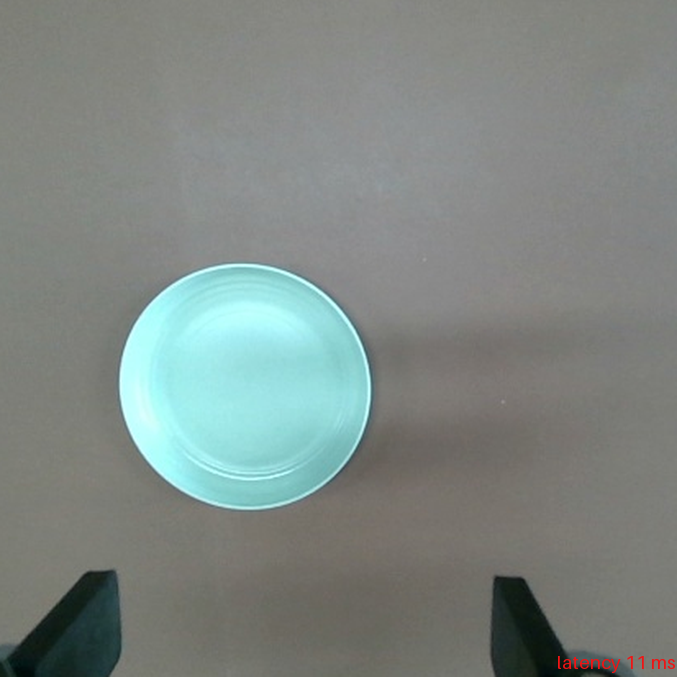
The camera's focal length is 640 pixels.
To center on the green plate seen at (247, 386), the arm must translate left.
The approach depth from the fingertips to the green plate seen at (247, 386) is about 36.0 centimeters.
